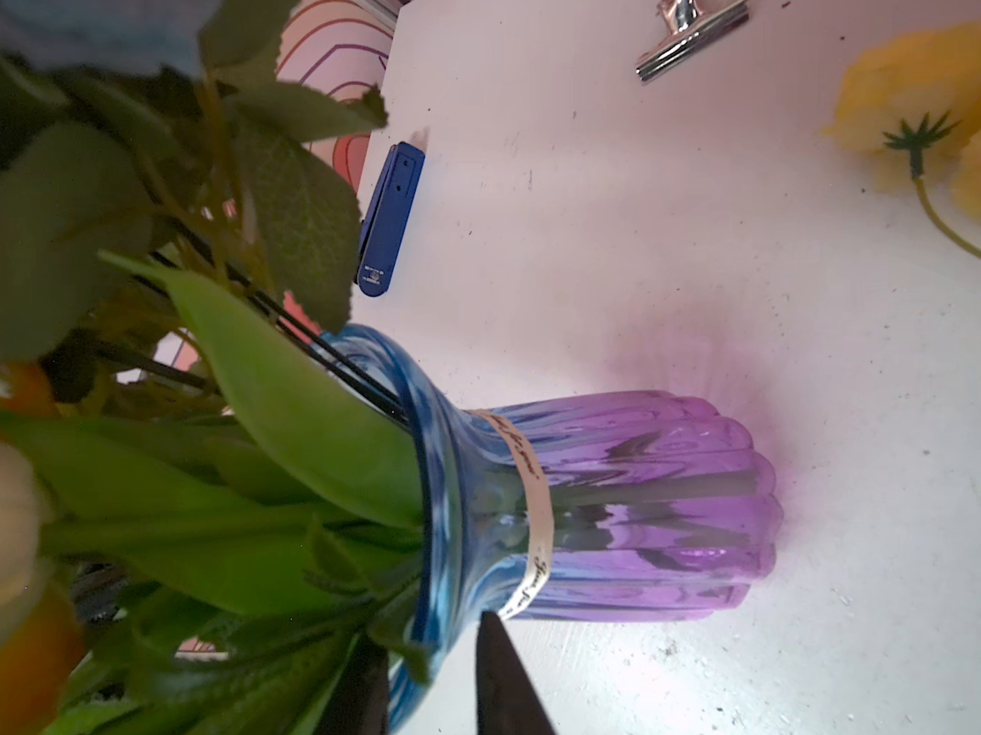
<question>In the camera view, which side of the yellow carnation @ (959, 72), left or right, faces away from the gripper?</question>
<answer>right</answer>
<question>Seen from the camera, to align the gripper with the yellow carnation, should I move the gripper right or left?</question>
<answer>right</answer>
